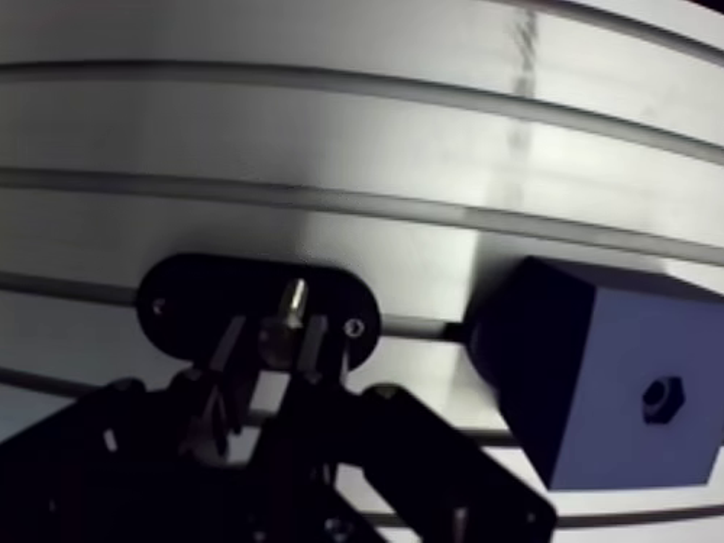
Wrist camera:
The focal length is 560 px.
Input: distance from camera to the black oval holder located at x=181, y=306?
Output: Approximately 0.221m
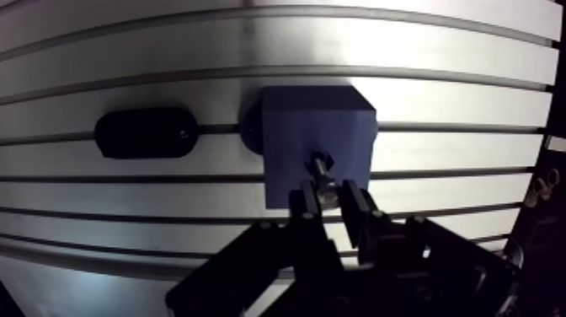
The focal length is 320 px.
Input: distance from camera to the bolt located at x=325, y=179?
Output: Approximately 0.185m
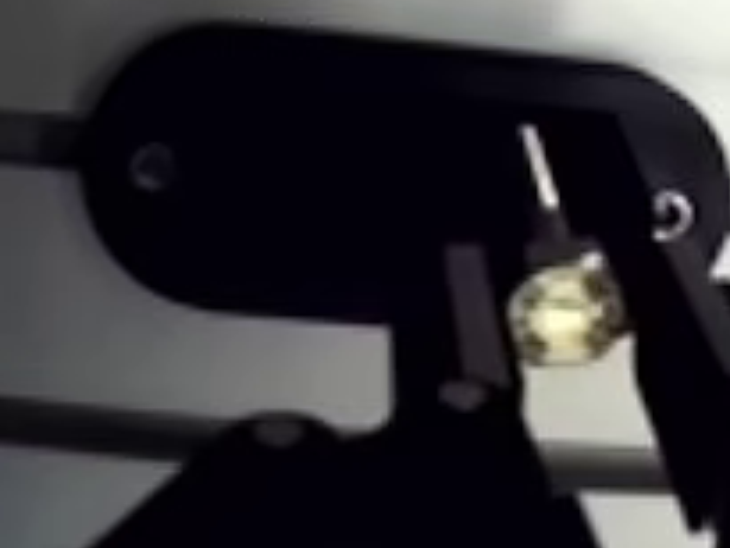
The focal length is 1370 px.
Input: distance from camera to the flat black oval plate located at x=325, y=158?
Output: Approximately 0.208m
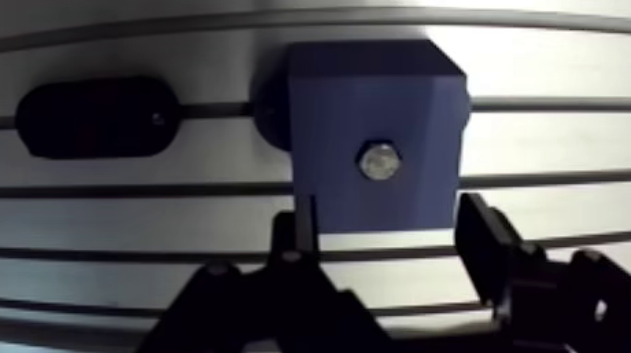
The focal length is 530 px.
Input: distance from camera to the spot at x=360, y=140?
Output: Approximately 0.223m
